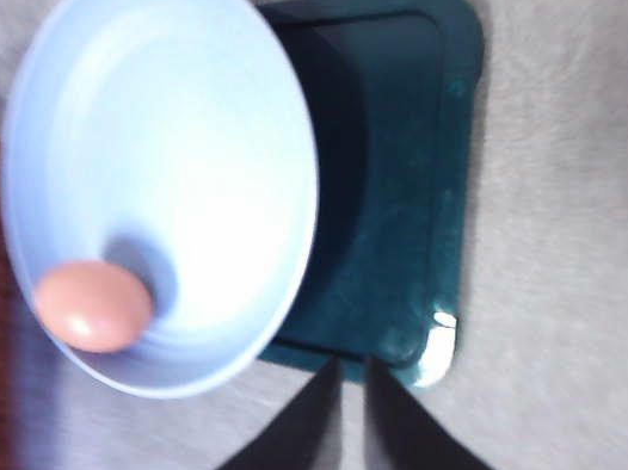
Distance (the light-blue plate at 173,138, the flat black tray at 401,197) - 123 mm
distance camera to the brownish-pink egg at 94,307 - 258 mm
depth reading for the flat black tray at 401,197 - 218 mm
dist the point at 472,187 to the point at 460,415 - 93 mm
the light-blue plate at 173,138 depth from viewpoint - 274 mm
